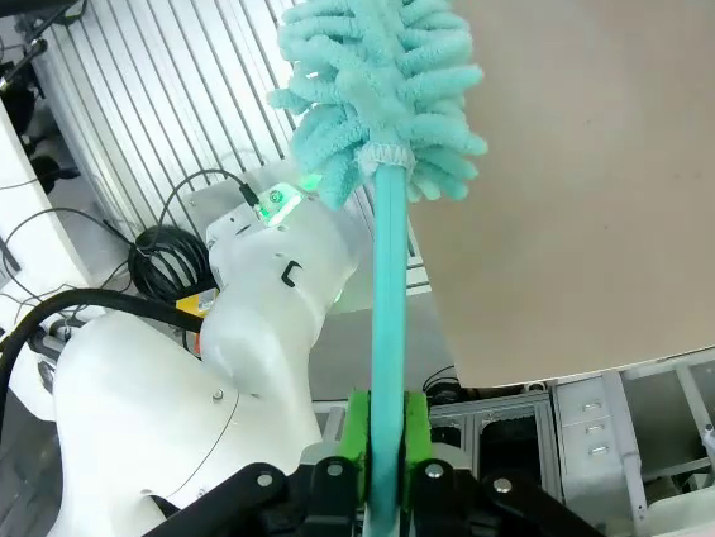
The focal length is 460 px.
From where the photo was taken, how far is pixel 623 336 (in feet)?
1.422

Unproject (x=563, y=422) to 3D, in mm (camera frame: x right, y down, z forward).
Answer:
(697, 511, 1394)

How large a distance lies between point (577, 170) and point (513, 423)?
1321 mm

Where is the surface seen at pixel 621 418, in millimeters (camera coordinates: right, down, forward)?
(892, 495, 1323)

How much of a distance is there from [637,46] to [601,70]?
0.039m

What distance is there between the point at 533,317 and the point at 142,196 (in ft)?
1.664

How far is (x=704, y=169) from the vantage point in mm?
321

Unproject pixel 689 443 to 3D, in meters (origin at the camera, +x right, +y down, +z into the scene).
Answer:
(1.402, 0.720, 1.492)

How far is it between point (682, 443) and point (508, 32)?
1947 millimetres

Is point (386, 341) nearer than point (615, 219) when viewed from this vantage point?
Yes

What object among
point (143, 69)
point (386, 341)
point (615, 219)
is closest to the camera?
point (386, 341)

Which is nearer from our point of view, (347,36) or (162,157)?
(347,36)

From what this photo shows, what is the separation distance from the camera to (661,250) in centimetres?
37.4

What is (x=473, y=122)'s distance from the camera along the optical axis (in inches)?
14.37

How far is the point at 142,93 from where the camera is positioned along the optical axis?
484 millimetres

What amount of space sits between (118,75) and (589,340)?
0.618 metres

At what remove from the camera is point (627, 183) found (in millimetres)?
353

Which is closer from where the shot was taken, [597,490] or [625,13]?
[625,13]

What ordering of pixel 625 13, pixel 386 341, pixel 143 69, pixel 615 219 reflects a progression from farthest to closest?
pixel 143 69 > pixel 615 219 > pixel 625 13 > pixel 386 341

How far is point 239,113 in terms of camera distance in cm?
47.3

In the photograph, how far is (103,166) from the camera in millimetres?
555

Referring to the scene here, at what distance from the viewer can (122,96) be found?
1.605 ft

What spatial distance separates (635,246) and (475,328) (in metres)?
0.188
